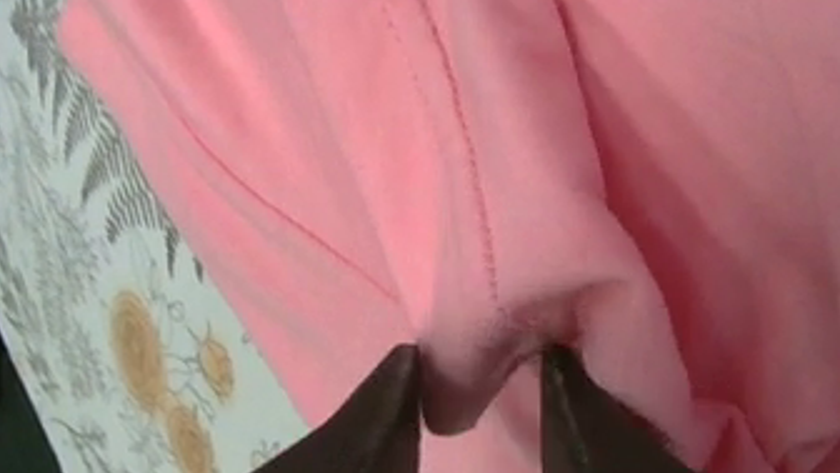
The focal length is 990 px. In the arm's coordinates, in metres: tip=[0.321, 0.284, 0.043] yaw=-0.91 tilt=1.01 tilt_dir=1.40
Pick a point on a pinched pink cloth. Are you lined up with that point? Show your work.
Pinched pink cloth: at (768, 16)
Where the gripper would land if it went straight down: (479, 365)
Offset right in the picture ≈ 0.033 m
Offset up in the picture ≈ 0.050 m
Picture right, in the arm's axes = (cos(yaw), sin(yaw)) = (cos(-0.91), sin(-0.91)) = (0.614, -0.790)
Picture up, in the arm's axes = (-sin(yaw), cos(yaw)) = (0.790, 0.614)
Move = offset right * picture right + offset up * picture up = 0.033 * (0.614, -0.790) + 0.050 * (0.790, 0.614) = (0.060, 0.005) m
New position = tip + move = (0.321, 0.284) + (0.060, 0.005) = (0.381, 0.289) m
Length of the move = sqrt(0.060^2 + 0.005^2) = 0.060 m
Lined up (within 0.02 m)? 0.060 >= 0.02, so no
